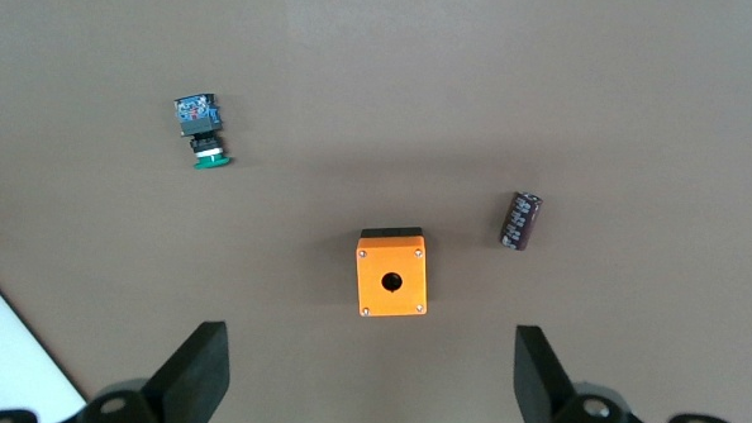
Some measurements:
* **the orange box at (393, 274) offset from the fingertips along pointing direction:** 0.357 m
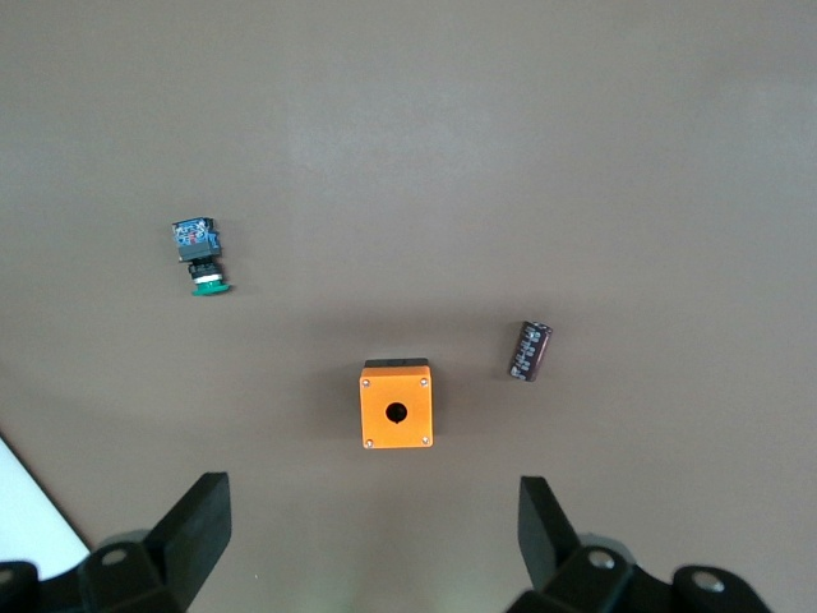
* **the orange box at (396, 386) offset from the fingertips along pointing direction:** 0.333 m
